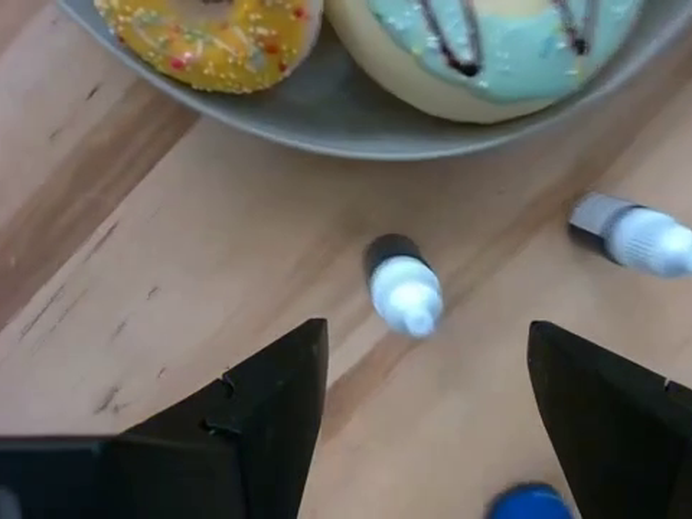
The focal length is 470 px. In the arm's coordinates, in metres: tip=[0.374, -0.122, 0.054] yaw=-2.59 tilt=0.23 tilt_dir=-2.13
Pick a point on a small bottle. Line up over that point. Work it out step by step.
Small bottle: at (405, 286)
Going straight down, the gripper lands at: (396, 288)
Offset right in the image ≈ -0.006 m
Offset up in the image ≈ 0.013 m
Image right, in the arm's axes = (cos(yaw), sin(yaw)) = (cos(-2.59), sin(-2.59)) = (-0.852, -0.524)
Image up, in the arm's axes = (-sin(yaw), cos(yaw)) = (0.524, -0.852)
Move = offset right × image right + offset up × image up = -0.006 × (-0.852, -0.524) + 0.013 × (0.524, -0.852) = (0.012, -0.008) m
Goal = tip + move = (0.374, -0.122) + (0.012, -0.008) = (0.386, -0.130) m
Length of the move = √(0.012² + (-0.008)²) = 0.014 m
Lined up to begin with (within 0.02 m)? 0.014 < 0.02, so yes
